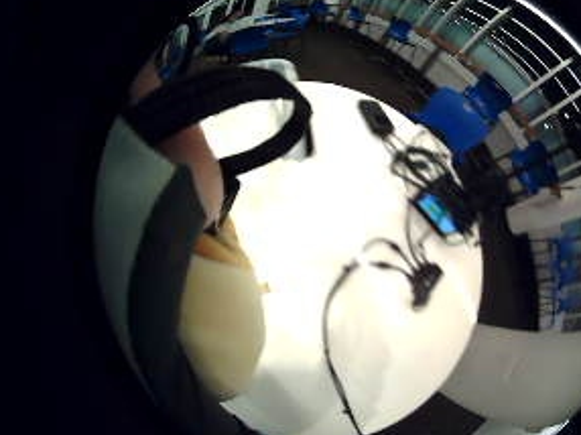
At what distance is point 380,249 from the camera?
28.8 cm

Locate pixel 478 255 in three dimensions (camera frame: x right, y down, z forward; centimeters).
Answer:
(48.0, 11.4, 22.7)

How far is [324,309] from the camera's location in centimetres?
26.9

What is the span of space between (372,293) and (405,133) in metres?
0.46

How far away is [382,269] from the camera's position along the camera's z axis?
10.84 inches

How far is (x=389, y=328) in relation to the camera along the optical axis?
0.780ft

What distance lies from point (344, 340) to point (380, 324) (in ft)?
0.26

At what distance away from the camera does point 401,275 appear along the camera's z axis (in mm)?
265

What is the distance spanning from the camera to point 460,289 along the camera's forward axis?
0.724ft

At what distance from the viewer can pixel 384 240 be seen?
0.940ft

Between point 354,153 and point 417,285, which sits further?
point 354,153

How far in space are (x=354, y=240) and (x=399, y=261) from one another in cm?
10.5

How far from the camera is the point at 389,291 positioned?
0.26m

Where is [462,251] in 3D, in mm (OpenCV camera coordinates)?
(407, 93, 245)

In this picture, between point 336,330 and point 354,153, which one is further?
point 354,153

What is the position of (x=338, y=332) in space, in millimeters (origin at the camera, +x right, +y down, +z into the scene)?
(68, 213, 254)

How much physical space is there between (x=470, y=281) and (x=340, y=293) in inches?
13.89

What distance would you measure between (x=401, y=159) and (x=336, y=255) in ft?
0.93

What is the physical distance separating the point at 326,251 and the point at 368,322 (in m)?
0.16

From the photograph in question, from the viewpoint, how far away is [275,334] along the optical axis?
0.870 ft

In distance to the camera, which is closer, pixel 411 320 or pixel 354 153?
pixel 411 320
